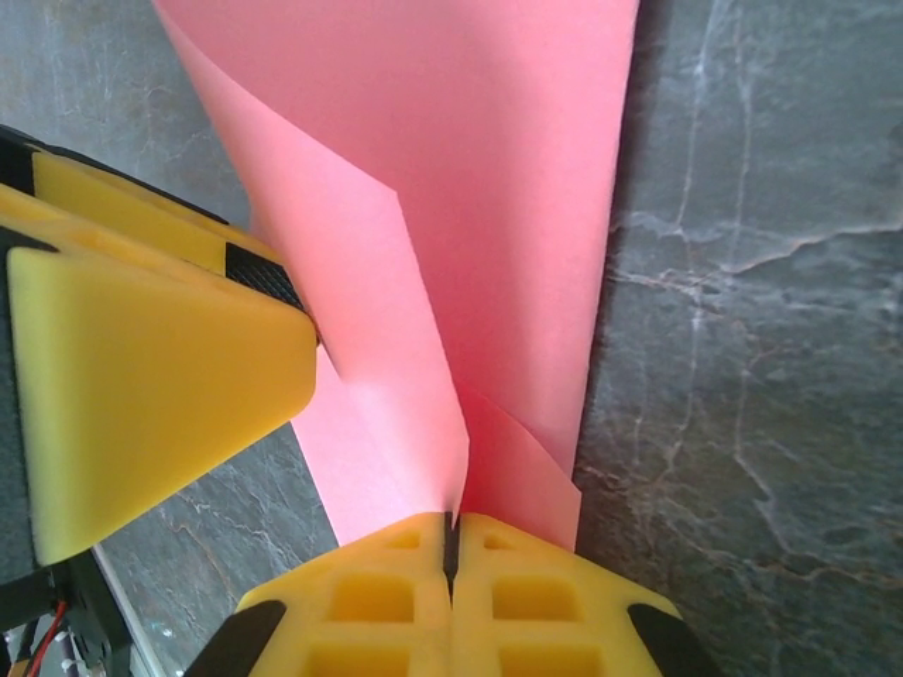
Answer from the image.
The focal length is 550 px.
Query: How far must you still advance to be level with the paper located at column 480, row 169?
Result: 1.5cm
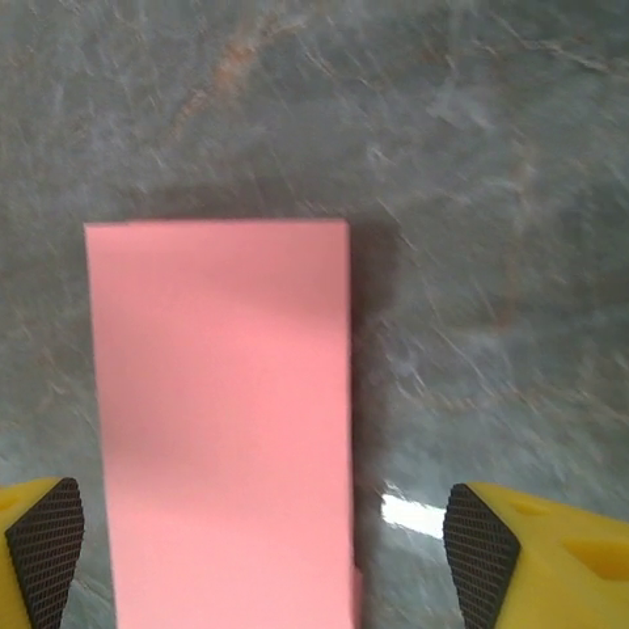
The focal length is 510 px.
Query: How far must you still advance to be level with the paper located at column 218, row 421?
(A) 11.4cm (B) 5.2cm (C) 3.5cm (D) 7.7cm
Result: B
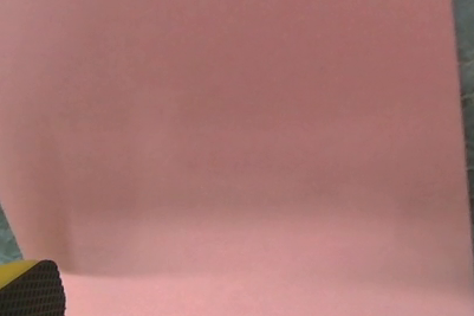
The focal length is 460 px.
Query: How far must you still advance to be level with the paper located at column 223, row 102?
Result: 1.1cm
